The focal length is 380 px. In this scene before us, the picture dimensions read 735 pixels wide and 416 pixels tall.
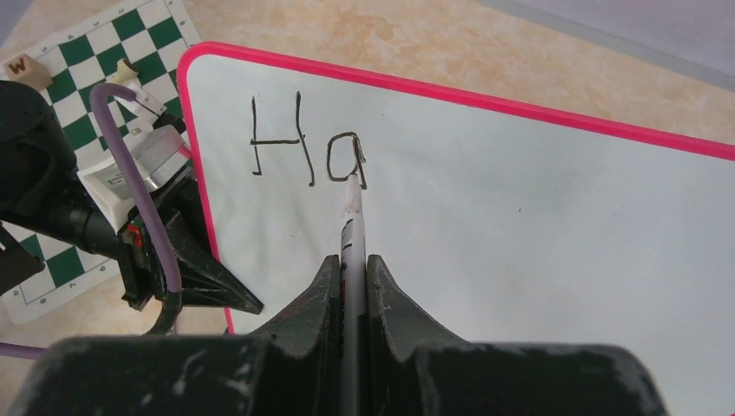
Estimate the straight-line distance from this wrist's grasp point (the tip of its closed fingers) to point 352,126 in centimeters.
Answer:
8.4

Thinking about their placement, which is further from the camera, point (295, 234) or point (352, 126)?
point (295, 234)

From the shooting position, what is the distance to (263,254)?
28.5cm

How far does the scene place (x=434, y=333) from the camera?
0.07 m

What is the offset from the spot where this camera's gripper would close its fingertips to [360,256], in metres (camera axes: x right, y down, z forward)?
(0.001, -0.005, -0.021)

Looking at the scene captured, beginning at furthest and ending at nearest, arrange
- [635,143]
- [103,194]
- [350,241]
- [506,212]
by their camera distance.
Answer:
[103,194], [506,212], [635,143], [350,241]

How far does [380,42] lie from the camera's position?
0.46 metres

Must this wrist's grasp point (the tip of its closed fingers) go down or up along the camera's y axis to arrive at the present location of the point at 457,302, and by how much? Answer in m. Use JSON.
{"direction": "down", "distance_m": 0.043}

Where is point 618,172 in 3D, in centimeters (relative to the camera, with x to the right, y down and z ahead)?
(12.0, -1.8, 17.8)

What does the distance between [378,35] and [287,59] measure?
0.31 meters

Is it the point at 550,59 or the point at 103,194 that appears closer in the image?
the point at 103,194

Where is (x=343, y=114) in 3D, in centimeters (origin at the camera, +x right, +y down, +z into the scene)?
(-1.3, -5.1, 19.8)

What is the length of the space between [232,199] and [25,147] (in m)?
0.13

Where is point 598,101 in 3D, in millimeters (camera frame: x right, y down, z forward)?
(268, -127, 433)

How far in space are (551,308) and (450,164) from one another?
12.3 cm

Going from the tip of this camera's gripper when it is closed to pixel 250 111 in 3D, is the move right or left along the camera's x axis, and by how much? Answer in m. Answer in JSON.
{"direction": "left", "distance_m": 0.064}

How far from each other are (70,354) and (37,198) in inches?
11.66

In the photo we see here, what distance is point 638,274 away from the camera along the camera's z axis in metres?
0.21

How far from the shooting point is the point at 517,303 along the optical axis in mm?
246

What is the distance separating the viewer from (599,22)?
1.482 ft

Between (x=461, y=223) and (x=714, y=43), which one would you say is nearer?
(x=461, y=223)

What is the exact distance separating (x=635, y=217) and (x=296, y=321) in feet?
0.62

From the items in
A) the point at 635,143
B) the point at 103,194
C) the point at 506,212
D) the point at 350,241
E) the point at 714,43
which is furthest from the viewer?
the point at 714,43

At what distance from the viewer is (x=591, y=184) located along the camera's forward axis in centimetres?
18.5

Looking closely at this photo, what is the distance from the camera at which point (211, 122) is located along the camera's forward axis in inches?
8.86

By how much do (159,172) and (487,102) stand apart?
19.0cm

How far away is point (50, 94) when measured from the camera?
18.63 inches
